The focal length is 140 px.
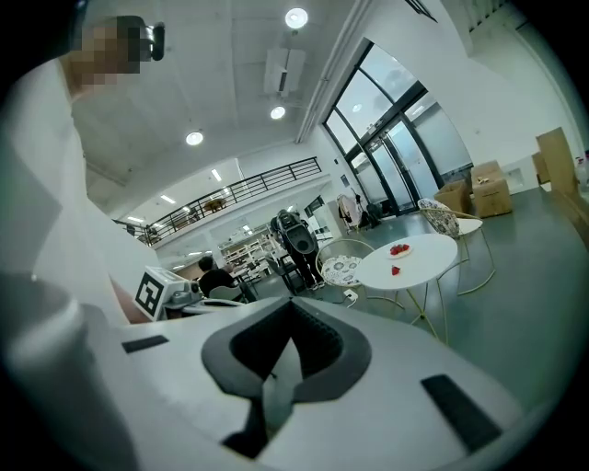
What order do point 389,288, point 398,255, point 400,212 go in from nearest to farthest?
1. point 389,288
2. point 398,255
3. point 400,212

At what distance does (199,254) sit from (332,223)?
531.8cm

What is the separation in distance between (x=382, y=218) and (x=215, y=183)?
6430mm

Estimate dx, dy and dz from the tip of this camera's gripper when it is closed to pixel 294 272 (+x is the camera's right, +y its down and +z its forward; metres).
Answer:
(0.020, 0.741, 2.584)

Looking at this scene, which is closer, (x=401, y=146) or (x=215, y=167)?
(x=401, y=146)

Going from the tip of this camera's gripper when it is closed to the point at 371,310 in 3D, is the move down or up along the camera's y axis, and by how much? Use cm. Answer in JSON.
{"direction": "down", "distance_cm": 69.6}

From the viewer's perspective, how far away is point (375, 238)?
11.007ft

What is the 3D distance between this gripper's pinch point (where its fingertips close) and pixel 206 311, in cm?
15.2

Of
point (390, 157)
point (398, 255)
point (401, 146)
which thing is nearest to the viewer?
point (398, 255)

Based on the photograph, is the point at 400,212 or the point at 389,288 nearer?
the point at 389,288

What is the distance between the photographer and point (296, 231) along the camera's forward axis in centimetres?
210.7

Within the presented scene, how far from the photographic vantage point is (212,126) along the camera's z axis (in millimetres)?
3687

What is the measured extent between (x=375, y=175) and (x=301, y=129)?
11.378ft

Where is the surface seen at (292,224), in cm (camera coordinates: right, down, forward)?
(-1.8, -12.1, 214.8)

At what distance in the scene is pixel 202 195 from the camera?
4846 mm

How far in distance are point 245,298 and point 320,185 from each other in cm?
509.9

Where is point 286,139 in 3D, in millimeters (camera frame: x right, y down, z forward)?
(-295, -4138, 5489)

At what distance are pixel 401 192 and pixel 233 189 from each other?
581.6 cm

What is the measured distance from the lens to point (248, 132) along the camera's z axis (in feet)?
15.098

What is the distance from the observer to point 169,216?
4433 millimetres

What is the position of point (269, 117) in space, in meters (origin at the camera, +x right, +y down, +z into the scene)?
(-0.919, -4.403, 4.372)

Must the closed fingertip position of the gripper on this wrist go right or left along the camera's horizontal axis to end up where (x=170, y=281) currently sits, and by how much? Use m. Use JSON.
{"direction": "left", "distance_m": 0.187}

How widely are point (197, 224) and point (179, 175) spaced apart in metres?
2.053

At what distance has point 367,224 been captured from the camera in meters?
4.521

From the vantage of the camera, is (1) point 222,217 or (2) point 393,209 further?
(1) point 222,217

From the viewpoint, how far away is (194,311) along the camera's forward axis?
0.539 ft

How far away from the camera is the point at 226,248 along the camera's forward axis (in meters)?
4.801
